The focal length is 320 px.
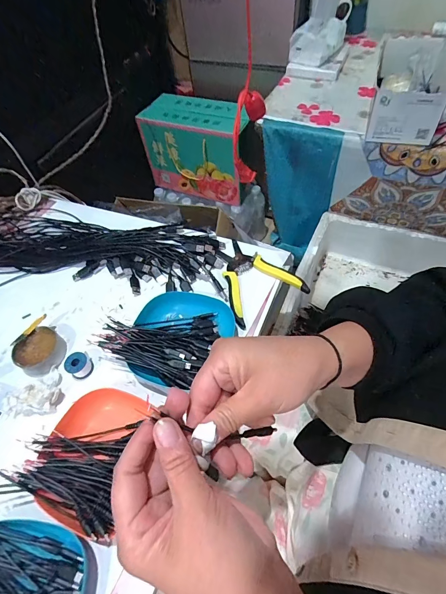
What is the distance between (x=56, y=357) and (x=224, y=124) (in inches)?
28.34

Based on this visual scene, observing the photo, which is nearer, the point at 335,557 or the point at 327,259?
the point at 335,557

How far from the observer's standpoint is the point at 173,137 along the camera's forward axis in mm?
908

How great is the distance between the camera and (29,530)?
1.106 feet

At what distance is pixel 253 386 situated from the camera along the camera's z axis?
0.23 m

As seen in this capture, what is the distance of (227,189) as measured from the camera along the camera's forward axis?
3.246 feet

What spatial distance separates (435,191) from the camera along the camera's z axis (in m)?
0.70

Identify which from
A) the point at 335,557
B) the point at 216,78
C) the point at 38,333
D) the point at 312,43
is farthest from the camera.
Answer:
the point at 216,78

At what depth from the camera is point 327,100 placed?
763 mm

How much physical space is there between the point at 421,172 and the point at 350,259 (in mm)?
318

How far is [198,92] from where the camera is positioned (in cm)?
103.8

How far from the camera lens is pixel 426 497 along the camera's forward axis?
20.9 centimetres

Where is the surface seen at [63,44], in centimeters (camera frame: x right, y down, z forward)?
(-32.2, -50.8, 65.0)

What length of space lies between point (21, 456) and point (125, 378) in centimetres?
13.9

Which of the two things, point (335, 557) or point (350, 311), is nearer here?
point (335, 557)

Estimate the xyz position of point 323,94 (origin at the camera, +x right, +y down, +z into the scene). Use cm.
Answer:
(24.4, -49.2, 78.2)

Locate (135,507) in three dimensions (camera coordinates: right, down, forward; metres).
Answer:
(-0.053, 0.127, 0.195)

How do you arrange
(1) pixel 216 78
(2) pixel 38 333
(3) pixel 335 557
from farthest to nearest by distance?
(1) pixel 216 78
(2) pixel 38 333
(3) pixel 335 557

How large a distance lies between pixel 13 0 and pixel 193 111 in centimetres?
43.3

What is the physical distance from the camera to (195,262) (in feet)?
1.66

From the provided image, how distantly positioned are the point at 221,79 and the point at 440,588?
1122mm

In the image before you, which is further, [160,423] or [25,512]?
[25,512]

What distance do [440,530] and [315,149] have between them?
2.337 ft
